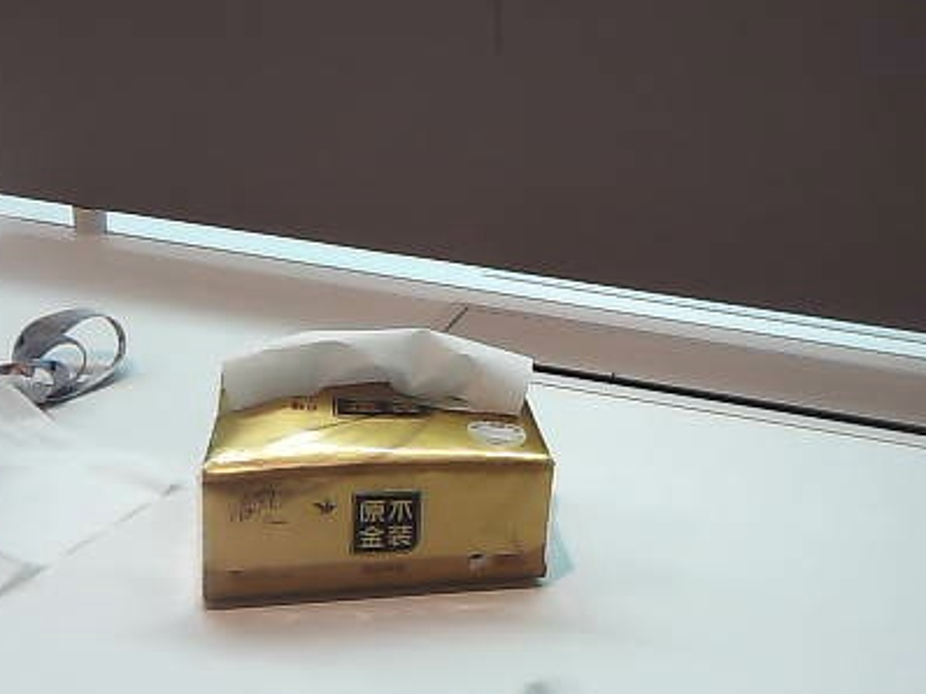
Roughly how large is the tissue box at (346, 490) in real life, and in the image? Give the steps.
Real size ≈ 13.2 cm
Edge pixels: (204, 501), (552, 476)
Apparent size = √((552 − 204)² + (501 − 476)²) = 349 px
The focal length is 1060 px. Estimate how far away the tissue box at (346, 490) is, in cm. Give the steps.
Depth = focal length × real size / apparent size = 1060 × 13.2 / 349 = 40.1 cm
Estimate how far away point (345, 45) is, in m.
0.732
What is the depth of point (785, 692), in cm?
39.5
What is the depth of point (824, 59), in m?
0.681
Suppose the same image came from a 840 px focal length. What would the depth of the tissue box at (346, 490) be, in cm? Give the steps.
Depth = focal length × real size / apparent size = 840 × 13.2 / 349 = 31.8 cm
